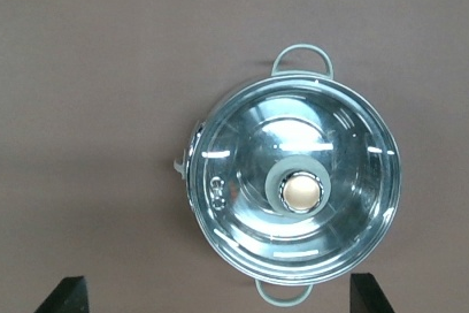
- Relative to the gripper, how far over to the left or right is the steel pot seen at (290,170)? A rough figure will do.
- Right by 2 in
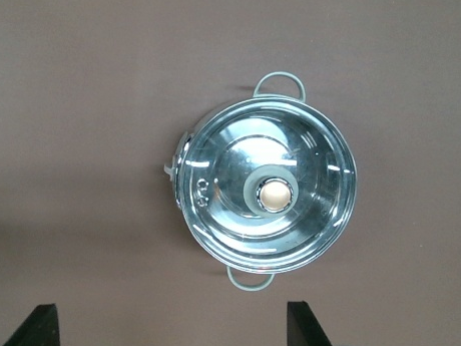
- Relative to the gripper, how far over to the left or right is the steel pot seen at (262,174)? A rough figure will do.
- Right by 4 in
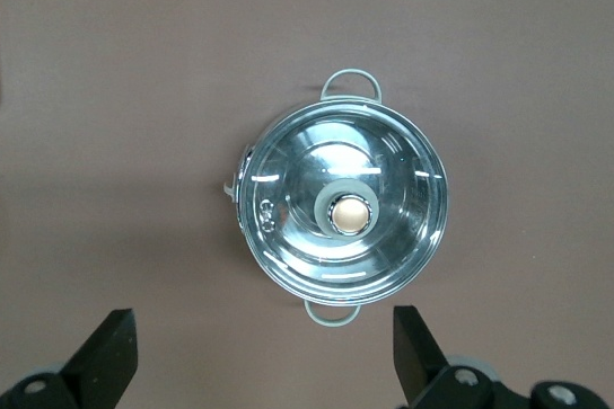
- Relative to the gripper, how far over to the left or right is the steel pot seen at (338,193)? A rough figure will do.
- Right by 2 in
